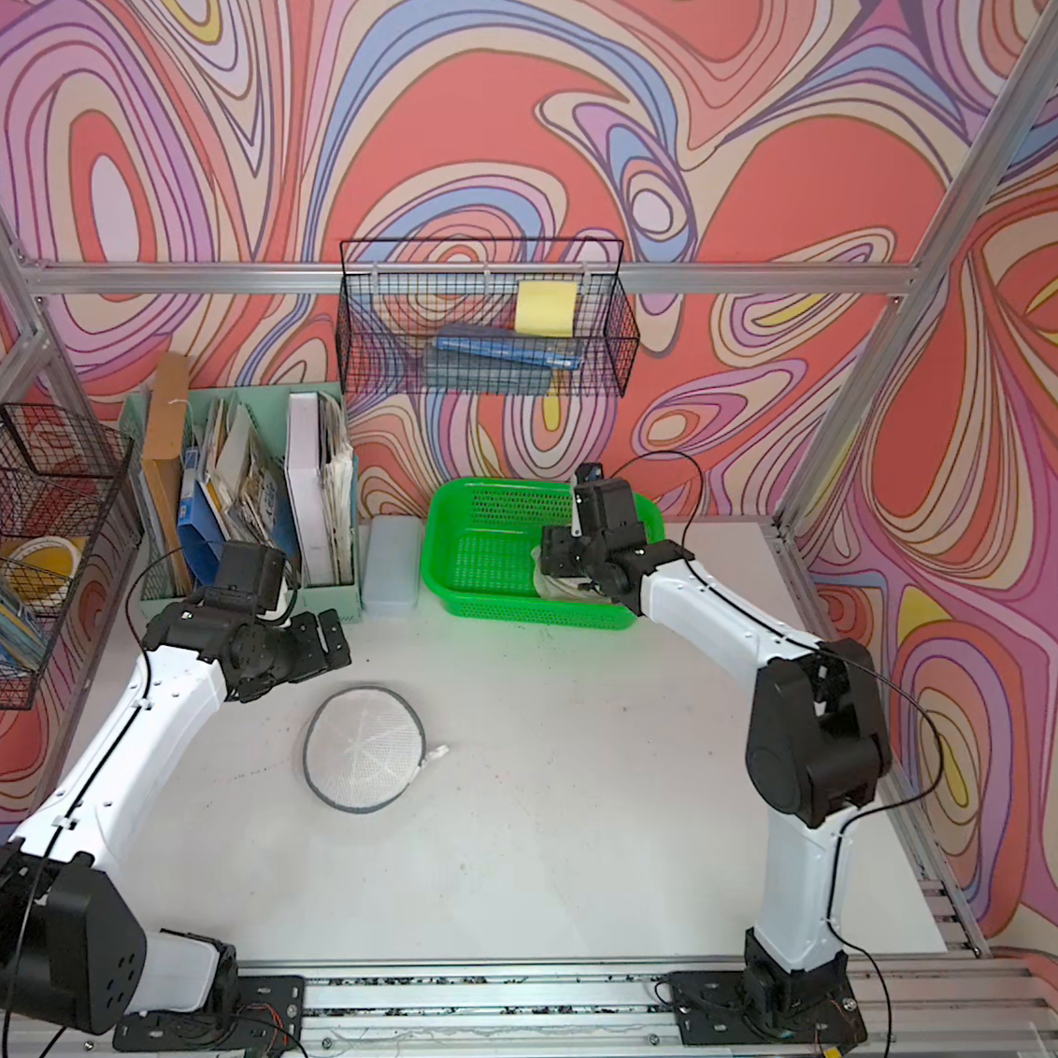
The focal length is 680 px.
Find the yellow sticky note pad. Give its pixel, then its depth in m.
(544, 308), 0.905 m
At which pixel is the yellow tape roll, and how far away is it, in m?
(41, 570), 0.713 m
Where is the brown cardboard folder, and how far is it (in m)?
(167, 439), 0.858 m
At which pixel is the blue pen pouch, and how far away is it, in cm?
(485, 345), 89.2 cm
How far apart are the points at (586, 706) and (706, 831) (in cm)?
22.6
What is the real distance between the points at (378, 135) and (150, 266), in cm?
34.4
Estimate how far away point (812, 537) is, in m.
1.20
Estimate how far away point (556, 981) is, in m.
0.78
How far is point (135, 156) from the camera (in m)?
0.82
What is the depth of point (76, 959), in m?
0.41
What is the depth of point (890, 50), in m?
0.74
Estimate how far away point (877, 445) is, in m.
1.03
